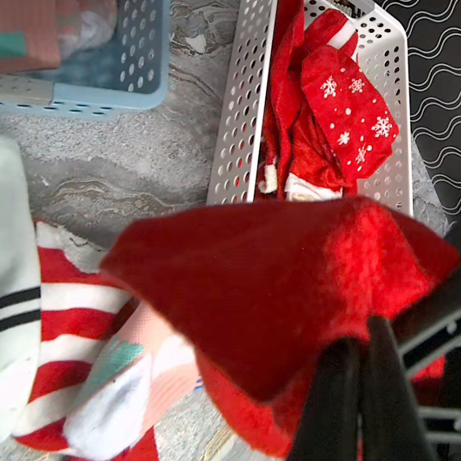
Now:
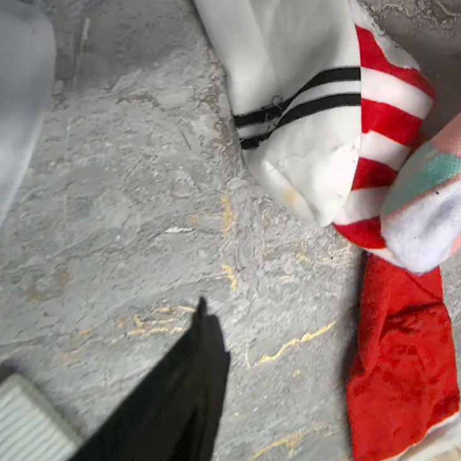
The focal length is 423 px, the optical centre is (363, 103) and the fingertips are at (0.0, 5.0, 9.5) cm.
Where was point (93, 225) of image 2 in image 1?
out of view
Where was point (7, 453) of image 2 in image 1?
out of view
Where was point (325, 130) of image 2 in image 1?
out of view
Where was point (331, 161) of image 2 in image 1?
[1, 378]
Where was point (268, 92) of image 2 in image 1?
out of view
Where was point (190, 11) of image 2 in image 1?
out of view
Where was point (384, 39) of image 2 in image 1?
[83, 249]
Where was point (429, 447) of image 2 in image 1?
out of view
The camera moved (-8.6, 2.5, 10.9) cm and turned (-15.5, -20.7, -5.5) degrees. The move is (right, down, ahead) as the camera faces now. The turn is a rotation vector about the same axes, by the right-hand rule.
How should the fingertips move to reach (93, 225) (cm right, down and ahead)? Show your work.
In image 1: out of view, so can't triangulate
Depth ≈ 18.7 cm
Right of the camera ≈ -12.0 cm
Down from the camera ≈ 5.1 cm
From the fingertips = (right, down, depth) - fingertips = (-12.0, 5.1, 18.7) - (0.0, 5.0, 9.5) = (-12.0, 0.1, 9.2) cm
Between the fingers? no
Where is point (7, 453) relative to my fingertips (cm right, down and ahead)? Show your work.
In image 1: out of view, so can't triangulate
Depth ≈ 16.3 cm
Right of the camera ≈ -13.8 cm
Down from the camera ≈ 12.7 cm
From the fingertips = (right, down, depth) - fingertips = (-13.8, 12.7, 16.3) - (0.0, 5.0, 9.5) = (-13.8, 7.7, 6.8) cm
Between the fingers? no
